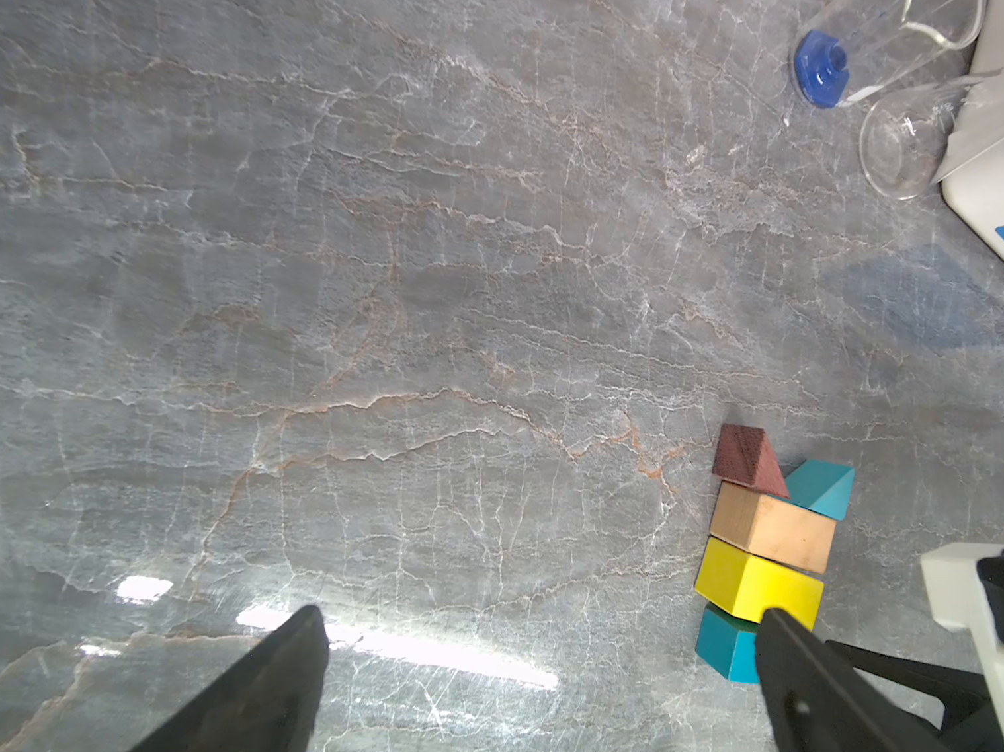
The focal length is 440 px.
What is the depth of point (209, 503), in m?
0.17
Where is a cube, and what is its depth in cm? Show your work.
Location: (747, 584)
Opposite edges: (701, 567), (816, 613)
Span in pixels = √((816 − 701)² + (613 − 567)²) = 124 px
Real span ≈ 6.4 cm
Distance from the camera = focal length × real span / span in pixels = 440 × 6.4 / 124 = 22.7 cm
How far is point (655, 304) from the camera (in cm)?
23.6
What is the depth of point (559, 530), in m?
0.22
